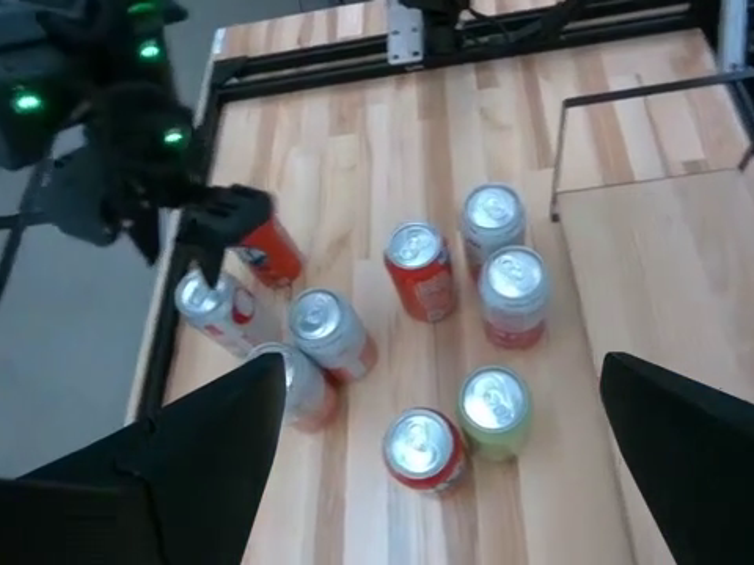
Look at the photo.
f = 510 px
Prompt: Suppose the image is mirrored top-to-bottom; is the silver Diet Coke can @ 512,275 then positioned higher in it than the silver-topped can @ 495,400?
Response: no

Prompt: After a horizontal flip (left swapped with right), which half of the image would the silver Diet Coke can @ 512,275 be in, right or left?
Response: left

